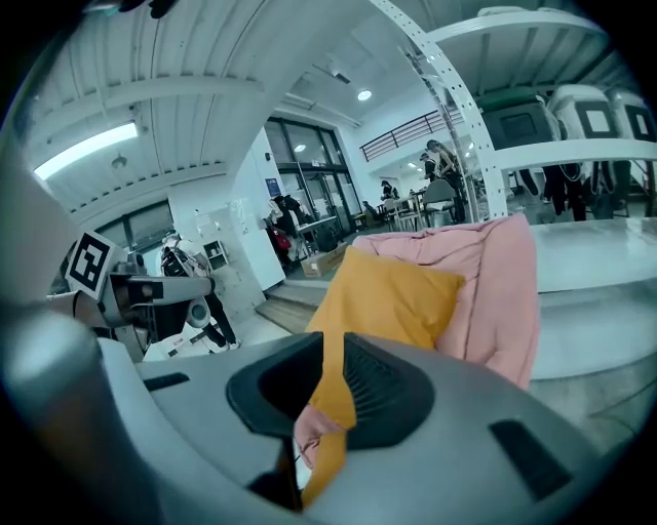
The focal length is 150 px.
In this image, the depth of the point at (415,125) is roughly 3954 mm.
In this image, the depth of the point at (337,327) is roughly 377 mm.
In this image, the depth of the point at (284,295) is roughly 2223 mm.
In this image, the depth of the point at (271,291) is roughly 2604 mm.
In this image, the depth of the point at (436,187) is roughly 1675 mm.
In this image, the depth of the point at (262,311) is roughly 2172 mm.
